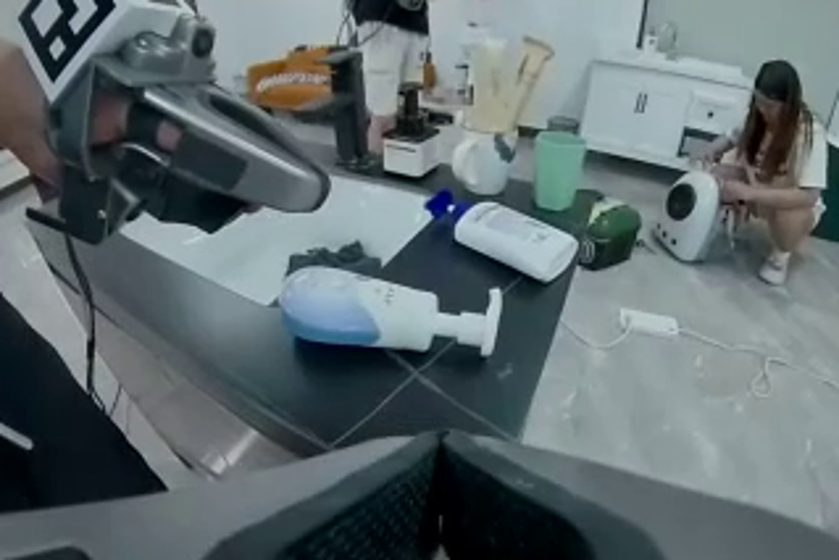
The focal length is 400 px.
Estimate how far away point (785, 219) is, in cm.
147.0
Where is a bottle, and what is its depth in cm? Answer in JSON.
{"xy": [324, 303], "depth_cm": 28.8}
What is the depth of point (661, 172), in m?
2.641
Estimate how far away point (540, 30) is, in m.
2.733
